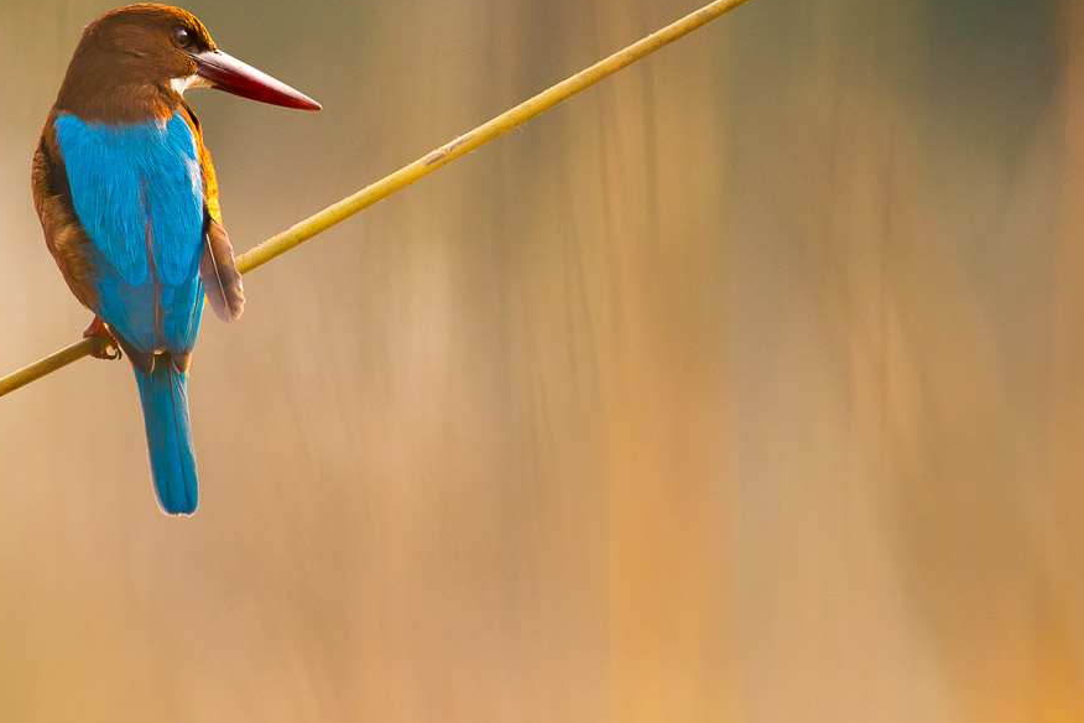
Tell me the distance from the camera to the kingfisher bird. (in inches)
About 30.6 inches.
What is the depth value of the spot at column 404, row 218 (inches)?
Roughly 40.8 inches.
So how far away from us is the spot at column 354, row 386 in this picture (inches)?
Somewhere near 39.3 inches.
